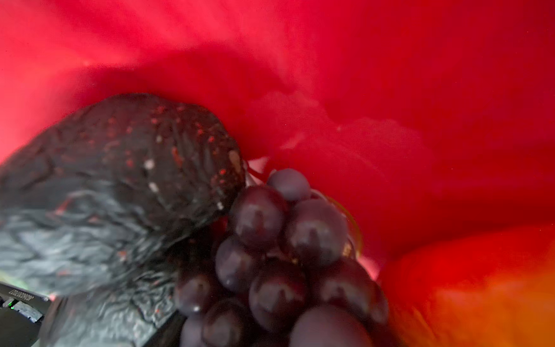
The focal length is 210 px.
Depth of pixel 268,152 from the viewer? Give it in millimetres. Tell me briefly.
Seen from the camera, pixel 268,152 lies at a depth of 93 millimetres.
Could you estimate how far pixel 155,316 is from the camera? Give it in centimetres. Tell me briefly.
The range from the camera to pixel 155,316 is 8.3 centimetres.
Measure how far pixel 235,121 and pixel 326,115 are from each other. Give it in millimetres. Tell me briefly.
Pixel 235,121 and pixel 326,115 sit about 35 millimetres from each other.
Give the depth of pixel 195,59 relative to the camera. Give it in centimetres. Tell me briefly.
Pixel 195,59 appears at a camera distance of 6.6 centimetres.
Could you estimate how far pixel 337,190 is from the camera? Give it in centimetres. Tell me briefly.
From where the picture was taken, pixel 337,190 is about 9.3 centimetres away.
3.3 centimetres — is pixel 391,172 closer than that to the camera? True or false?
false
